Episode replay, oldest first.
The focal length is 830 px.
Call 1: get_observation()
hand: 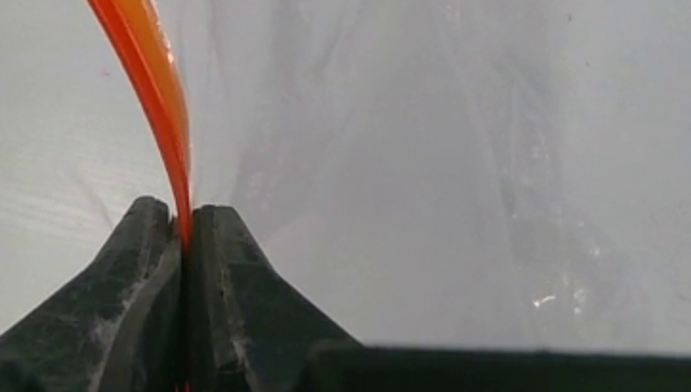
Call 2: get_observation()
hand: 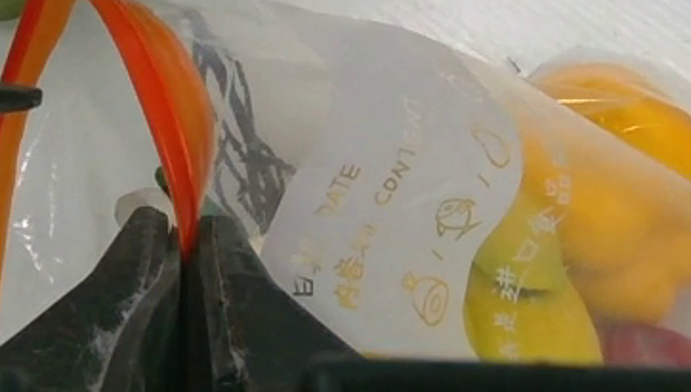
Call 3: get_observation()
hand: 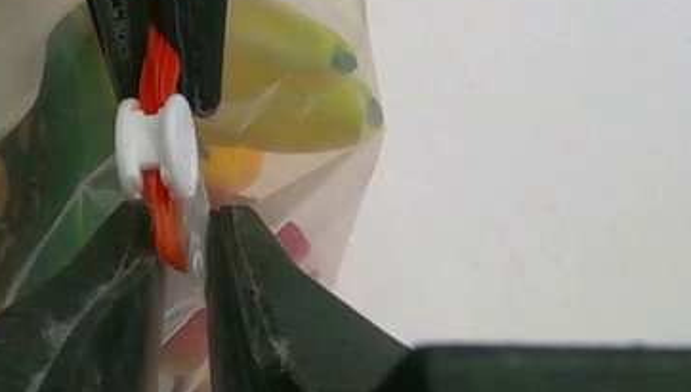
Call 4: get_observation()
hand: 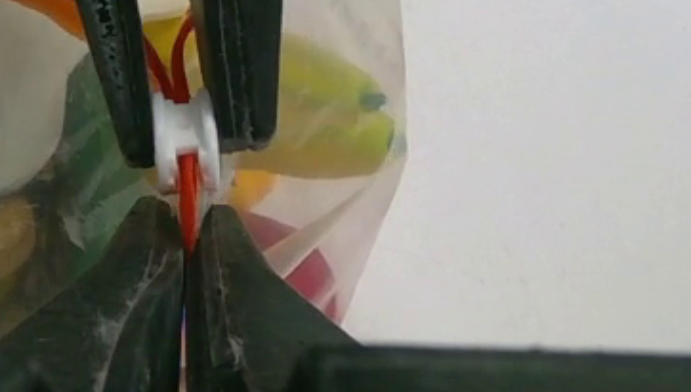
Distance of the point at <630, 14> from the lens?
It's 0.611 m away.
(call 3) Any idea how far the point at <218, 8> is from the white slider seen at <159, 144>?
It comes to 0.024 m.
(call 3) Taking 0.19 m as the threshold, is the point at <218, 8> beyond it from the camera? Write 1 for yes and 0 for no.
0
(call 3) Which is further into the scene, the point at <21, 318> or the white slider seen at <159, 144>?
The white slider seen at <159, 144> is further away.
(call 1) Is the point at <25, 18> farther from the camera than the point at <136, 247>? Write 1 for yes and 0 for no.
1
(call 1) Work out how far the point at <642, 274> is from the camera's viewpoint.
Somewhere near 0.368 m.
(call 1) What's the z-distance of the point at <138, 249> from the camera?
About 0.118 m.
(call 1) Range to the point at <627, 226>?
Approximately 0.371 m.
